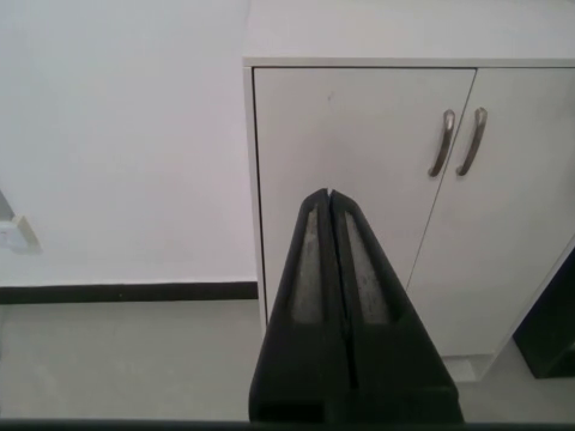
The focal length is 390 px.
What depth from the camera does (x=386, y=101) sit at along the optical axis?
39.3 centimetres

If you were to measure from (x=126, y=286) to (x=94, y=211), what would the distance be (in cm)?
22.8

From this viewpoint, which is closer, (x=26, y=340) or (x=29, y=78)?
(x=29, y=78)

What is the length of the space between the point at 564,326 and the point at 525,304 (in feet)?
0.565

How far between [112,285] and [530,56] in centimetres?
91.7

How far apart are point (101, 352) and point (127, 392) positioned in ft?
0.398

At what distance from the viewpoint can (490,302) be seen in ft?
2.094

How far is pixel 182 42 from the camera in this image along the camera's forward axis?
1.959 feet

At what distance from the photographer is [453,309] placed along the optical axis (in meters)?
0.648

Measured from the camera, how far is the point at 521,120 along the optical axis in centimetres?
41.7

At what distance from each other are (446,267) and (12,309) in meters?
0.999

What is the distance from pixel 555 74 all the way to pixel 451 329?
46.2 centimetres

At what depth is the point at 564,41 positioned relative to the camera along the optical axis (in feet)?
1.338

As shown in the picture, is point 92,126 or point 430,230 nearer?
point 430,230

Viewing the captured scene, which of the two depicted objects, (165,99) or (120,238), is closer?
(165,99)

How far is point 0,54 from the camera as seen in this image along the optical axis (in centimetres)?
60.0

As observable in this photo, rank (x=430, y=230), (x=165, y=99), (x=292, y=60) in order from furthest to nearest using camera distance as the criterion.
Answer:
1. (x=165, y=99)
2. (x=430, y=230)
3. (x=292, y=60)

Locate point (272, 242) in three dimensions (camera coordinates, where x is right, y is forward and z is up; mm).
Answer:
(-20, 511, -35)

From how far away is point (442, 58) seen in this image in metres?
0.365

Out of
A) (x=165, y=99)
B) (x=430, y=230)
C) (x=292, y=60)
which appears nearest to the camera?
(x=292, y=60)

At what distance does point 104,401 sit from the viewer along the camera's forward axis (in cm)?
81.5

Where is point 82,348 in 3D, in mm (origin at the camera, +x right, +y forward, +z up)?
(-466, 894, -303)

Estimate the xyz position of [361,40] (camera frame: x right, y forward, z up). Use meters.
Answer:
(0.074, 0.395, 0.177)
